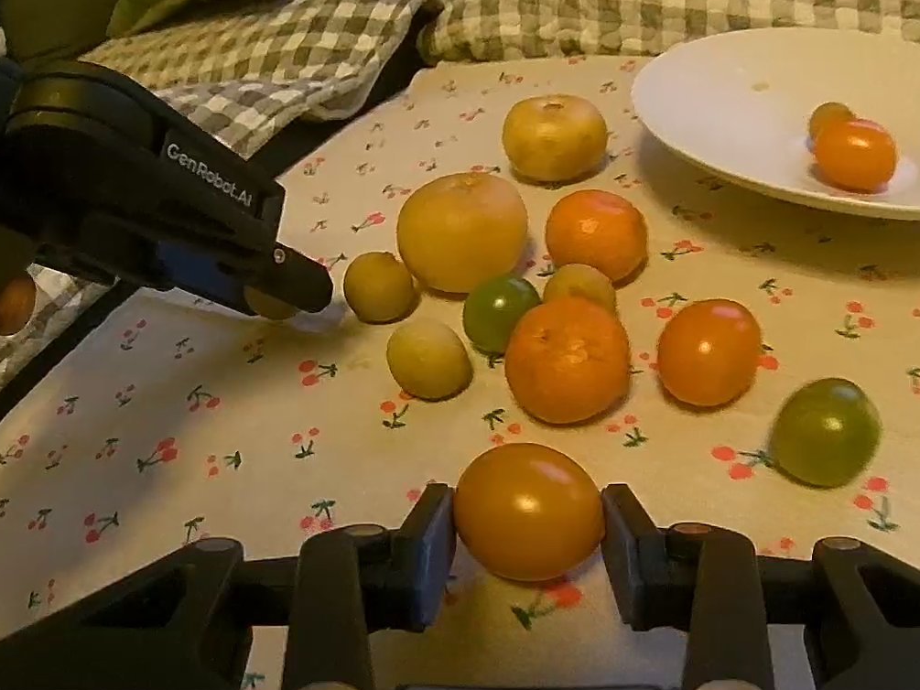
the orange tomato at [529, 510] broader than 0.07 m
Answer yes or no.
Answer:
No.
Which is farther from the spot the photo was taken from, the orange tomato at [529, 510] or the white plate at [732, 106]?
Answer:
white plate
